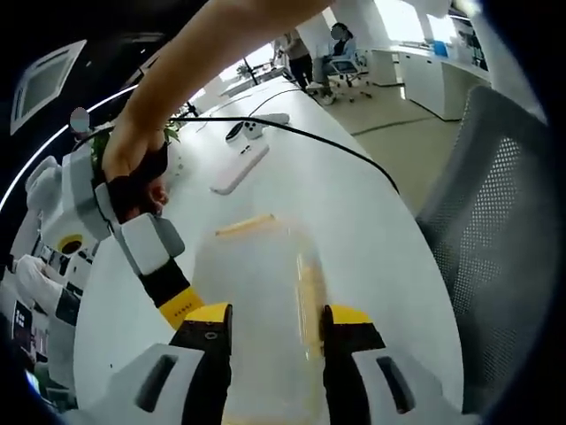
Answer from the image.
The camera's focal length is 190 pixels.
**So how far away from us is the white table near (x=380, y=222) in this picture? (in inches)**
7.9in

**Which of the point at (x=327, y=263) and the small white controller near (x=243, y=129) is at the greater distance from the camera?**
The small white controller near (x=243, y=129)

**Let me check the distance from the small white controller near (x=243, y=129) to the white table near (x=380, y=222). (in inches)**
17.4in

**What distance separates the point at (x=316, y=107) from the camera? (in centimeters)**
48.5cm

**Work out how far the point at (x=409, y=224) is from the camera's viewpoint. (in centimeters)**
18.3cm

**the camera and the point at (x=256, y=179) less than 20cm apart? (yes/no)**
No

